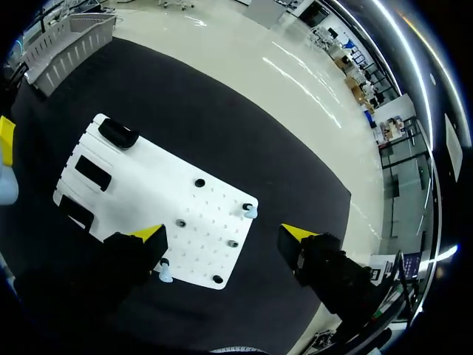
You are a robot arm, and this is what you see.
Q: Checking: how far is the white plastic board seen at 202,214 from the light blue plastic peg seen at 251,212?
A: 0.067m
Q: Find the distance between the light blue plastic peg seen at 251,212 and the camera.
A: 0.203m
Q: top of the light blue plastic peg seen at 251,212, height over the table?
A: 0.037m
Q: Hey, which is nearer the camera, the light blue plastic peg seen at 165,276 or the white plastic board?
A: The light blue plastic peg
